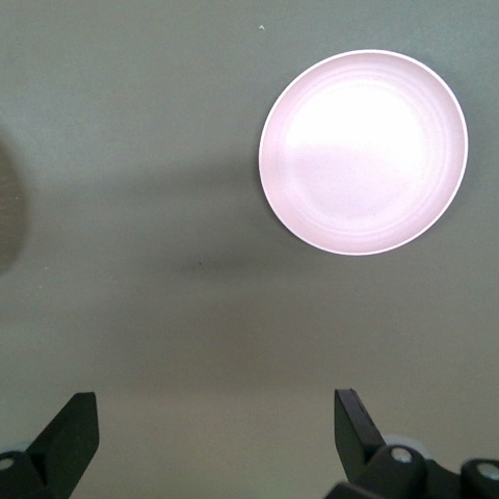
Along where the gripper points, the separation between its tips and the pink plate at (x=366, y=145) is 25.5 centimeters.
The lateral and vertical move bringing the gripper in line with the pink plate is 13.8 centimeters right and 13.8 centimeters up.
